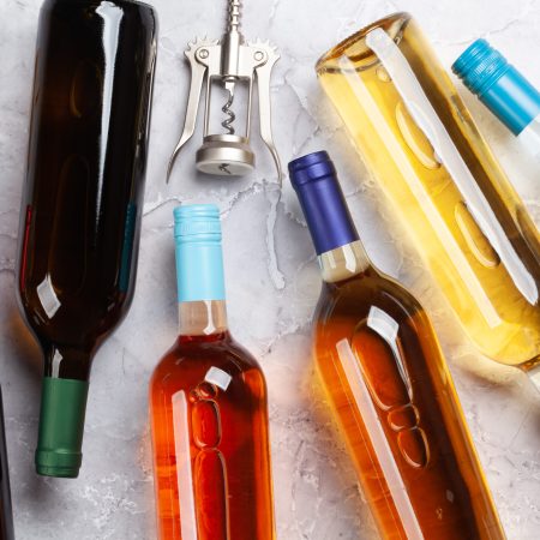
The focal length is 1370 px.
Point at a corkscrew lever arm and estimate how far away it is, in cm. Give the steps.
Location: (191, 105)
Edge pixels: (167, 183), (196, 49)
Size in the image = sqrt((196 - 167)^2 + (183 - 49)^2) = 137 px
Physical size ≈ 9.3 cm
Depth = focal length * physical size / size in the image = 1370 * 9.3 / 137 = 93.0 cm
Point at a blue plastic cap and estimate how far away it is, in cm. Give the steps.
Location: (322, 202)
Edge pixels: (306, 156), (339, 246)
Size in the image = sqrt((339 - 306)^2 + (246 - 156)^2) = 96 px
Physical size ≈ 5.8 cm
Depth = focal length * physical size / size in the image = 1370 * 5.8 / 96 = 82.8 cm
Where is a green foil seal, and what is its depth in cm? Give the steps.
Location: (61, 427)
Edge pixels: (58, 477), (65, 379)
Size in the image = sqrt((65 - 58)^2 + (477 - 379)^2) = 98 px
Physical size ≈ 5.8 cm
Depth = focal length * physical size / size in the image = 1370 * 5.8 / 98 = 81.1 cm
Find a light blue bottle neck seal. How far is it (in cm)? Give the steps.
Location: (198, 253)
Edge pixels: (196, 204), (201, 300)
Size in the image = sqrt((201 - 196)^2 + (300 - 204)^2) = 96 px
Physical size ≈ 5.8 cm
Depth = focal length * physical size / size in the image = 1370 * 5.8 / 96 = 82.8 cm
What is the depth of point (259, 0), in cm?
95.6
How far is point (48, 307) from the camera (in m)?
0.844
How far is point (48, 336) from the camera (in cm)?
85.1
